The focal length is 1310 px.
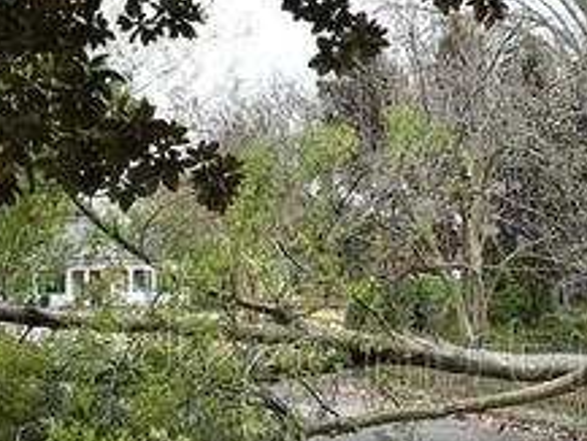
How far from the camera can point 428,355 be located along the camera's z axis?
45.7 feet

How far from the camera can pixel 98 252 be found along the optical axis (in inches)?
492

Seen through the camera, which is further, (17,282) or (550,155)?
(550,155)

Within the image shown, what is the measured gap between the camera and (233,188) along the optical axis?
20.3 feet

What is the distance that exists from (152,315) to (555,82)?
58.8ft

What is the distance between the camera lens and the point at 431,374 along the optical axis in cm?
2052

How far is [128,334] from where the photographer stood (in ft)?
34.3

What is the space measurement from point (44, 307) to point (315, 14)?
17.8 feet

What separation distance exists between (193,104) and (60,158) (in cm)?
1807

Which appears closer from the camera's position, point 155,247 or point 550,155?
point 155,247

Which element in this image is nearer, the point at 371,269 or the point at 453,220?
the point at 371,269

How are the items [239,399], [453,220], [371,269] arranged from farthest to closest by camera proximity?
1. [453,220]
2. [371,269]
3. [239,399]

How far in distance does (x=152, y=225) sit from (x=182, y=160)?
664 centimetres

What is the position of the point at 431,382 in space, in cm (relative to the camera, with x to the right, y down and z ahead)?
(216, 254, 2041)

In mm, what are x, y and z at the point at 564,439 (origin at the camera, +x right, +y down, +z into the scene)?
(3475, 2812, 16520)

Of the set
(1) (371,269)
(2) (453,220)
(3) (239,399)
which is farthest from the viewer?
(2) (453,220)

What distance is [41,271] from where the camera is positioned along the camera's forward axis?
11554 millimetres

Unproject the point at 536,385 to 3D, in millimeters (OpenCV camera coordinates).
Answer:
(3087, 2088, 16392)

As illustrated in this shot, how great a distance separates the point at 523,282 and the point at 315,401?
55.4 ft

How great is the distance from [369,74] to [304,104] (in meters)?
2.83

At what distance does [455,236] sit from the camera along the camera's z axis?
2545cm

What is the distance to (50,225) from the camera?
1107cm

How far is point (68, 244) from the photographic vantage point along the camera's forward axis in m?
12.3
